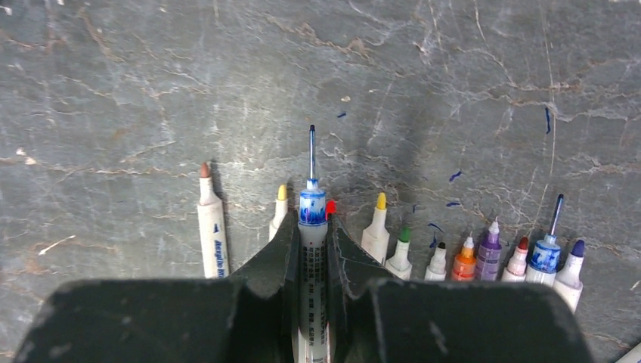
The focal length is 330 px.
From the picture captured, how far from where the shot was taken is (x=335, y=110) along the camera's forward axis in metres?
0.149

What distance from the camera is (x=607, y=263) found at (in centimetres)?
14.7

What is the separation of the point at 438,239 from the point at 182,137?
0.137 metres

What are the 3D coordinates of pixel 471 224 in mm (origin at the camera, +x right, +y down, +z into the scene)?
(71, 20, 153)

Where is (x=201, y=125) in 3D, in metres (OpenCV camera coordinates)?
(-0.059, -0.029, 0.162)

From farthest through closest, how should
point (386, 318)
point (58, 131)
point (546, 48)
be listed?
1. point (58, 131)
2. point (546, 48)
3. point (386, 318)

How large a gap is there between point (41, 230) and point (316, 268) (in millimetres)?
194

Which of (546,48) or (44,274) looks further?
(44,274)

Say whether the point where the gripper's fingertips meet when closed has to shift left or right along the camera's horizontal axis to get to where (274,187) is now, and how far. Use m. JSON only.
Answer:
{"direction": "left", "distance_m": 0.021}

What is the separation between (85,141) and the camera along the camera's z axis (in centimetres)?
17.7

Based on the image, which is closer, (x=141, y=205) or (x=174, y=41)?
(x=174, y=41)

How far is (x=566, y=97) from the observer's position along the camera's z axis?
5.18 inches

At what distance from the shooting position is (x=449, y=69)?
0.447 feet

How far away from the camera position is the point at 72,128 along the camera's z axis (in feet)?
0.579

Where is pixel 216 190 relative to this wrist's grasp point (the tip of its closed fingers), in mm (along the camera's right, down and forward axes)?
(-52, -12, 22)

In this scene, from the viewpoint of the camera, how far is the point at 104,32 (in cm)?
15.8

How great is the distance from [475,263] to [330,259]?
0.304 feet

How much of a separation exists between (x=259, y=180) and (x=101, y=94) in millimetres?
94

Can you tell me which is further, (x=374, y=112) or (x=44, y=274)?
(x=44, y=274)

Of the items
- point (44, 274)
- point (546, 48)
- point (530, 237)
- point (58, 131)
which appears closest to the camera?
point (546, 48)

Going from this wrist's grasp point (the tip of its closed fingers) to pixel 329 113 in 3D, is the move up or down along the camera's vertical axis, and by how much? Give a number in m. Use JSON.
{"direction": "up", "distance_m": 0.049}

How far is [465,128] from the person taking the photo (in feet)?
0.464

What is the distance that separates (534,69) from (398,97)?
0.177 ft

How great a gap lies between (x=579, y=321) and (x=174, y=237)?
21.2 cm

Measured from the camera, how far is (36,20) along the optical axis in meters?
0.163

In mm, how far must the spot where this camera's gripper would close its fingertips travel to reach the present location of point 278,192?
25

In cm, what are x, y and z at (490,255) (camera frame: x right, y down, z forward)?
(7.9, 3.4, 15.1)
